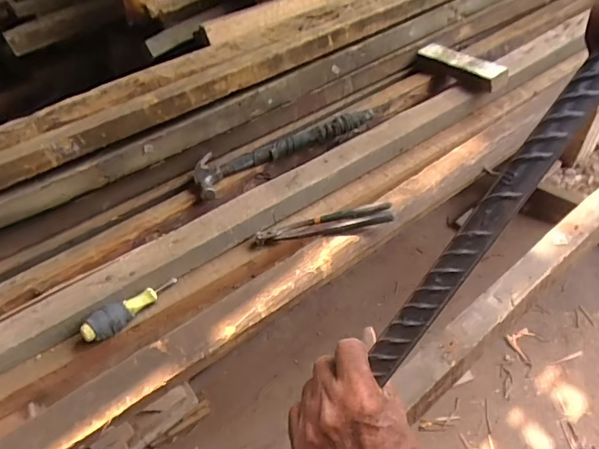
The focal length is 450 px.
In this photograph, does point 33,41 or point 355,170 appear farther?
point 33,41

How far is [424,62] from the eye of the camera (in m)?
0.894

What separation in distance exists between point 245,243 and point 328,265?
144 millimetres

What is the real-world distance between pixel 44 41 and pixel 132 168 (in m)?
0.742

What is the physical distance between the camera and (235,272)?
0.703 m

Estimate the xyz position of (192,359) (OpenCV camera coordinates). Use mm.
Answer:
(-138, 176, 601)

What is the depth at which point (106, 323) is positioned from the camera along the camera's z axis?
0.626 metres

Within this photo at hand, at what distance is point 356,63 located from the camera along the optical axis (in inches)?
33.59

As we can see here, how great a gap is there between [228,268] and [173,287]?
0.085 meters

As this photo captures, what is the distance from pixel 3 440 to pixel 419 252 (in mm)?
1380

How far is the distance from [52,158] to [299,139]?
384 millimetres

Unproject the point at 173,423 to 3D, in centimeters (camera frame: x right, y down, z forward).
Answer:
(-35.7, 56.6, 131.7)

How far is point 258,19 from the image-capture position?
1.222 m

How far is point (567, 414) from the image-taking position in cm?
116.5

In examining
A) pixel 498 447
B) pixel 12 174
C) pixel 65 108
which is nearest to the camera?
pixel 12 174

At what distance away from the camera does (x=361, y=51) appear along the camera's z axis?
0.843 m

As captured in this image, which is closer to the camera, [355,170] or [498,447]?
[355,170]

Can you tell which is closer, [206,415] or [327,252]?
[327,252]

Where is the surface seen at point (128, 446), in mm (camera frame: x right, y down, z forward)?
(-454, 594, 1245)

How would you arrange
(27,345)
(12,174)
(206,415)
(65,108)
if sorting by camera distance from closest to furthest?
1. (27,345)
2. (12,174)
3. (65,108)
4. (206,415)

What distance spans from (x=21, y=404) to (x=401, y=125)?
2.291 ft

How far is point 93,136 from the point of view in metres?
0.724

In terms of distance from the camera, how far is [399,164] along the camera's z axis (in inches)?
30.93
